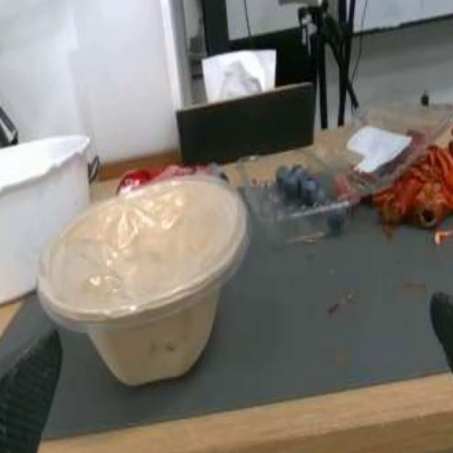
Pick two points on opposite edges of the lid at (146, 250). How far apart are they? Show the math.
Real size ≈ 14.3 cm
Edges: (39, 294), (246, 211)
Apparent size = √((246 − 39)² + (294 − 211)²) = 223 px
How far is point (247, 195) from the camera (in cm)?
56.1
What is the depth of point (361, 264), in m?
0.38
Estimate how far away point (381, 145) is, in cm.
49.8
